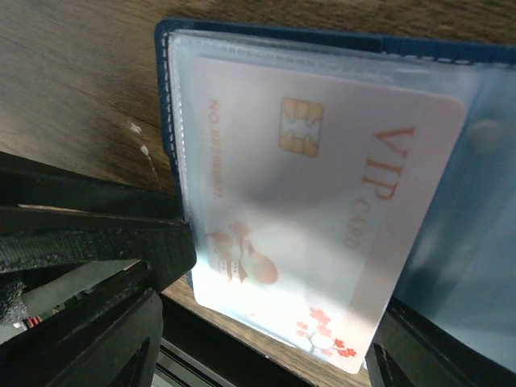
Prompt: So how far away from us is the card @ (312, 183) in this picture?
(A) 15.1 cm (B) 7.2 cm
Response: B

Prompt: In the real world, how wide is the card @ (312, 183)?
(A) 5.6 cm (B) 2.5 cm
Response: A

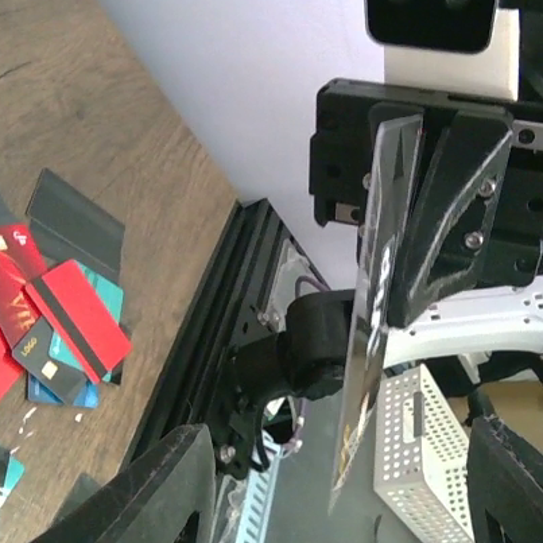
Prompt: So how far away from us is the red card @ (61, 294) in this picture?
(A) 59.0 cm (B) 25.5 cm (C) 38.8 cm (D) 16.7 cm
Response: C

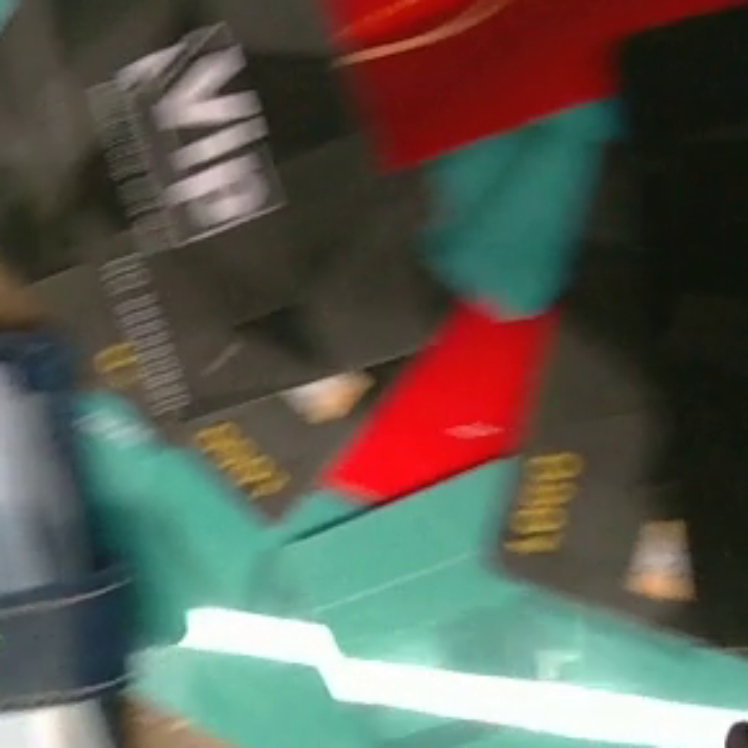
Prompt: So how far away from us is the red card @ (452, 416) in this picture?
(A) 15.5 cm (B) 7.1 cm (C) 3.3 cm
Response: A

